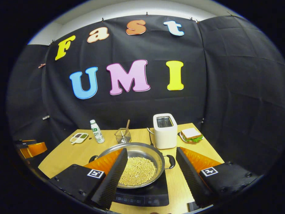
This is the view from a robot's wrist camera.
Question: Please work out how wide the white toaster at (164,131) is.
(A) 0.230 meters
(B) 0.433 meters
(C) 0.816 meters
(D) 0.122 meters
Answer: D

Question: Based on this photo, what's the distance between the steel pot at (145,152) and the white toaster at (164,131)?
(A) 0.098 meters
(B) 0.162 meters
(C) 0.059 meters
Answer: B

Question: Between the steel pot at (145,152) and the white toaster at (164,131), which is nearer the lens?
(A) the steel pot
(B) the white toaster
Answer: A

